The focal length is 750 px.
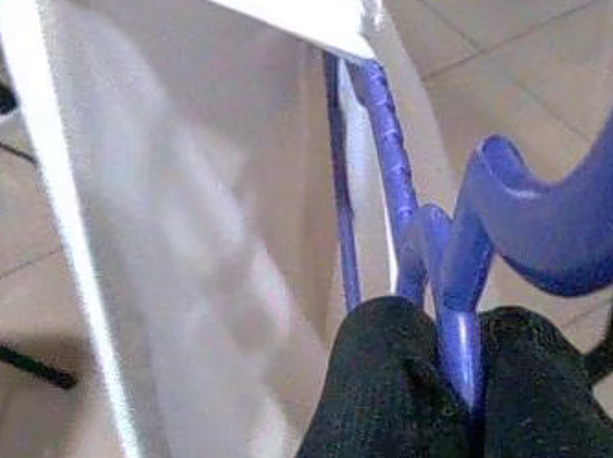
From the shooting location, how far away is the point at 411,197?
0.12 metres

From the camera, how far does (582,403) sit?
69 millimetres

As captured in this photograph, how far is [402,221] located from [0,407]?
1.03 metres

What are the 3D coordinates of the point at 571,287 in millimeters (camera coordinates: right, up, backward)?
(22, -5, -60)

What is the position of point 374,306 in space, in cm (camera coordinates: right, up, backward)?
(0.8, -0.9, -8.6)

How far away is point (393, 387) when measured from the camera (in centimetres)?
7.0

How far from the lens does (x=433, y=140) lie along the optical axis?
160 mm

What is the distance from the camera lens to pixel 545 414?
2.65 inches

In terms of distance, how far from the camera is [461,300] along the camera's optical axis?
0.265 ft

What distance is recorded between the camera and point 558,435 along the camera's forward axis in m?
0.07

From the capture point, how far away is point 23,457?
977mm

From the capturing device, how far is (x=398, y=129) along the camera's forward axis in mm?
123

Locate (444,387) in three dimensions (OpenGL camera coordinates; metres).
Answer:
(0.014, -0.016, -0.072)
